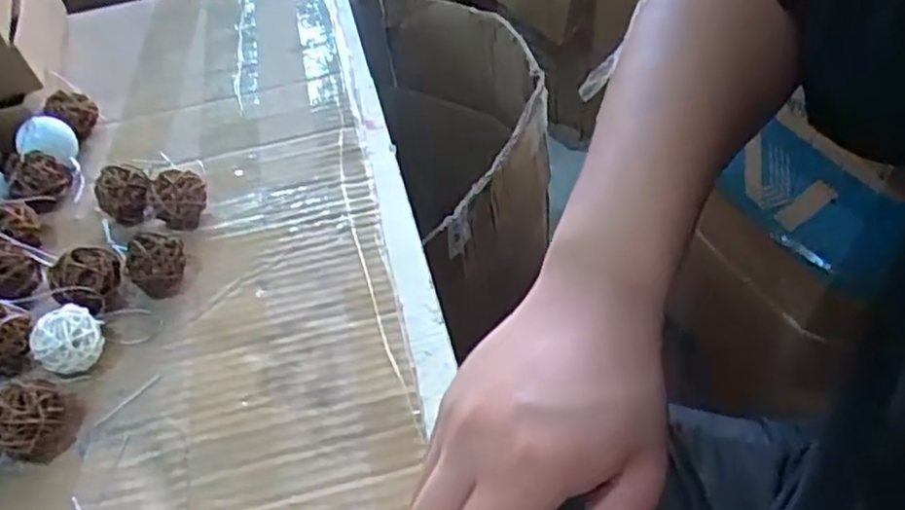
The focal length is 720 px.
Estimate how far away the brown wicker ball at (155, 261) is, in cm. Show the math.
Endpoints: (155, 232), (155, 298)
Real size ≈ 4.1 cm
Size in the image = 298 - 232 = 66 px
Distance = focal length × real size / size in the image = 720 × 4.1 / 66 = 44.7 cm
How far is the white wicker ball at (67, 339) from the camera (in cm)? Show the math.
Endpoints: (29, 339), (104, 339)
Real size ≈ 4.3 cm
Size in the image = 104 - 29 = 75 px
Distance = focal length × real size / size in the image = 720 × 4.3 / 75 = 41.3 cm
